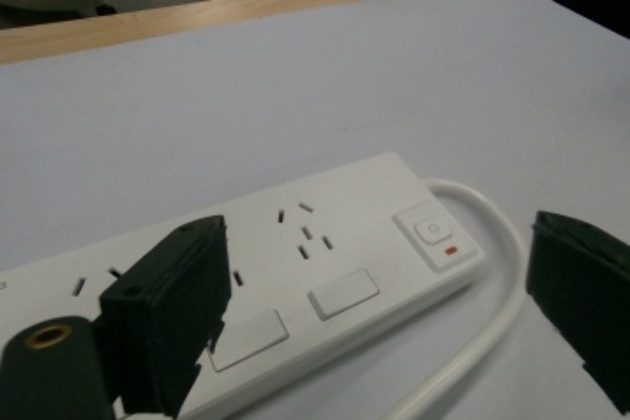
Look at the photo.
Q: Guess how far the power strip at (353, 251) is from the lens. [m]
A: 0.18
